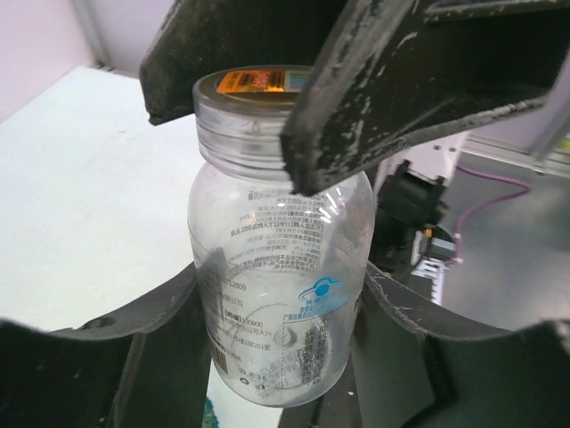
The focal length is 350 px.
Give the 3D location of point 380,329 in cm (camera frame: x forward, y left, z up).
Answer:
(9.1, -2.4, -2.9)

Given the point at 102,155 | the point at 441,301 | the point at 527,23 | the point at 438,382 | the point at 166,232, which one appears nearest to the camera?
the point at 438,382

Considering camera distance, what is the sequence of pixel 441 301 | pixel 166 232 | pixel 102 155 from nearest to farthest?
pixel 441 301, pixel 166 232, pixel 102 155

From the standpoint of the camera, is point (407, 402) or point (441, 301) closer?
point (407, 402)

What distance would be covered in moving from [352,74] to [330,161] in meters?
0.015

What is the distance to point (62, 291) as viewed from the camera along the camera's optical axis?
0.490m

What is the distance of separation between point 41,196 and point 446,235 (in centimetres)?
67.1

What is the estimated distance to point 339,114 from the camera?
0.060 meters

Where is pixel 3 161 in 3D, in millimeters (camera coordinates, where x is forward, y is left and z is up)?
(631, 522, 101)

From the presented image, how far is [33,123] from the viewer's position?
69.9 centimetres

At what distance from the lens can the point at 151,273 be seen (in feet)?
1.693

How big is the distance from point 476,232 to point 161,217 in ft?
1.753

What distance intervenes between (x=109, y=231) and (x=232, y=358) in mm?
523

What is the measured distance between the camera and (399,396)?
0.078m

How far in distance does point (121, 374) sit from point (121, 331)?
0.055 feet

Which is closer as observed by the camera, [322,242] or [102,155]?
[322,242]

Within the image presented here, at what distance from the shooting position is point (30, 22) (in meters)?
0.678

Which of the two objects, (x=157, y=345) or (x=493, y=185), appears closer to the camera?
(x=157, y=345)

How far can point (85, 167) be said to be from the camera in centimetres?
64.0

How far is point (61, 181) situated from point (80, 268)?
197 mm

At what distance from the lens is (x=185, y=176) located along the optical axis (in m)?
0.642

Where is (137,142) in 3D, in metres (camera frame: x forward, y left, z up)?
(0.691, 0.300, 0.149)

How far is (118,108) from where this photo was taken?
2.466 ft
